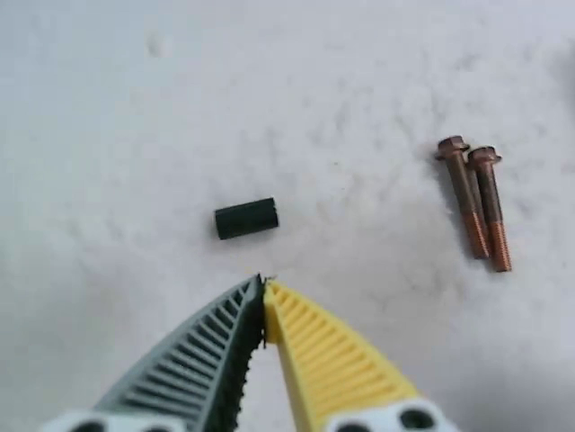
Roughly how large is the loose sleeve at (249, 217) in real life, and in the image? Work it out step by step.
Real size ~ 3.9 cm
Edge pixels: (216, 225), (277, 211)
Size in the image = sqrt((277 - 216)**2 + (225 - 211)**2) = 63 px
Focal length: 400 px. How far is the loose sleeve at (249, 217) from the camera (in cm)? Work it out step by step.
Distance = focal length * real size / size in the image = 400 * 3.9 / 63 = 24.8 cm
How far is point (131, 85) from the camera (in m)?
0.298
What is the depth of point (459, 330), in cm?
23.9
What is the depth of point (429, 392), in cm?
23.1
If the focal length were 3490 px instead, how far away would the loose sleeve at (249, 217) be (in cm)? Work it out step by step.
Distance = focal length * real size / size in the image = 3490 * 3.9 / 63 = 216.0 cm
